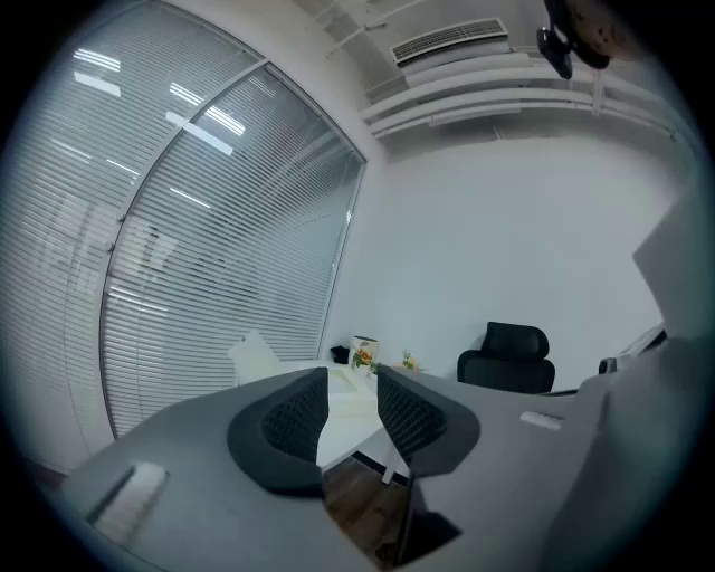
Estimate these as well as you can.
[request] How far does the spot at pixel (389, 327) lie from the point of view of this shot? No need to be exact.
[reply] Somewhere near 108 centimeters.
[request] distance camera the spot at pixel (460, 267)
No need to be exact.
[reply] It's roughly 91 centimeters from the lens.
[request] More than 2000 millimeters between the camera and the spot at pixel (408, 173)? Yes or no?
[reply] no
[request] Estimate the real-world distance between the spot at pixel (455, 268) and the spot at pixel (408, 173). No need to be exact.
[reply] Roughly 101 centimeters.
